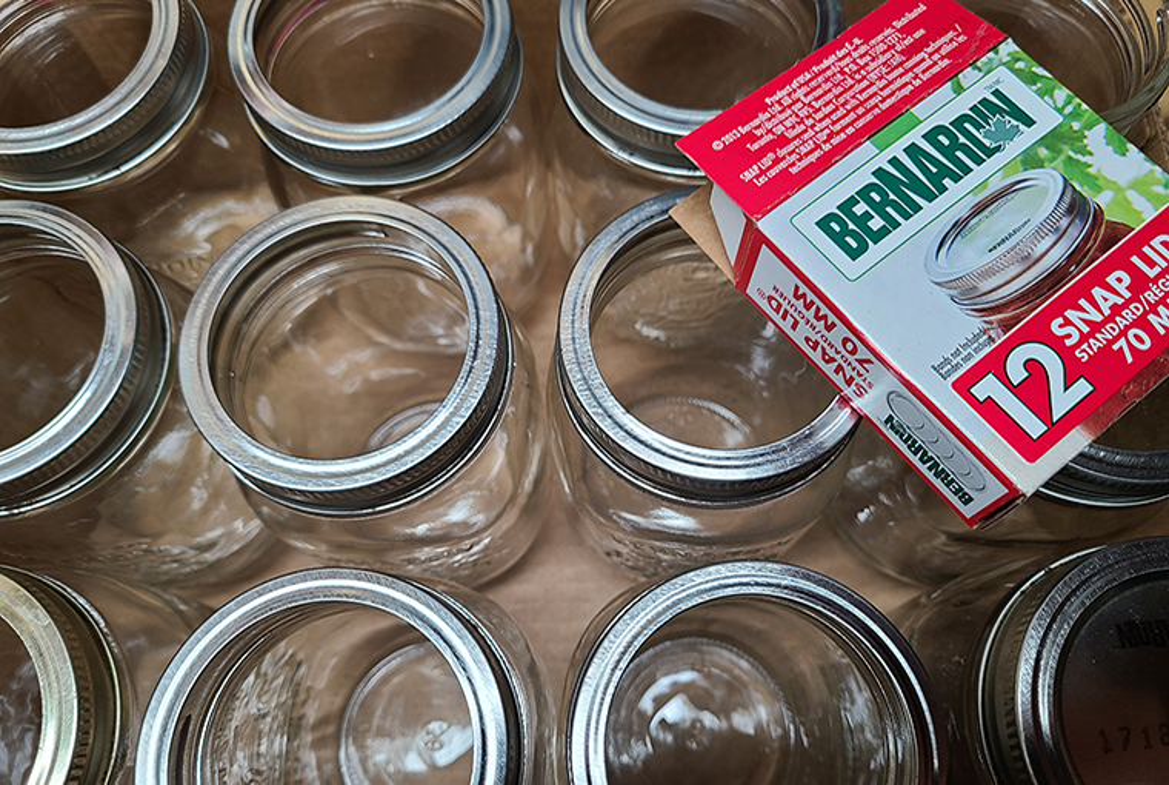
Question: Quick check: width of the silver canning ring at (391, 459) in centimeters? Number only.
Answer: 7.3

Question: Camera-to-silver canning ring at (391, 459) range in centimeters? Number only.
Answer: 21.4

